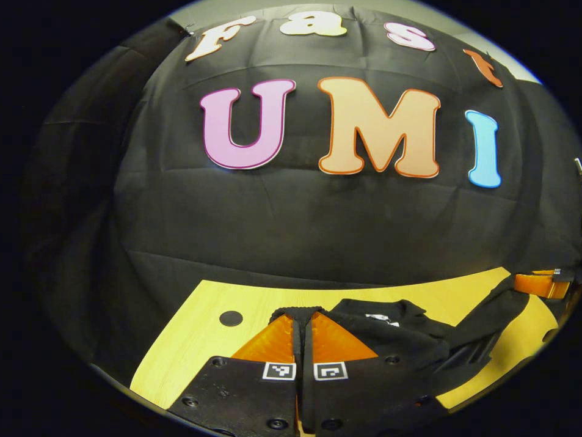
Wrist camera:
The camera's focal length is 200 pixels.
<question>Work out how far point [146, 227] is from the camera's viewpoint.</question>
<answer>21.0 inches</answer>
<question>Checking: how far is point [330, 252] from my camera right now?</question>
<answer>19.9 inches</answer>
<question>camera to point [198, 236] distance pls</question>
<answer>21.6 inches</answer>
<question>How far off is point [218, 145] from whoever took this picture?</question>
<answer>19.1 inches</answer>
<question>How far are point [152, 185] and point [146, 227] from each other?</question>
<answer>6.4 inches</answer>
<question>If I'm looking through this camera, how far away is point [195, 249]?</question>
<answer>22.0 inches</answer>
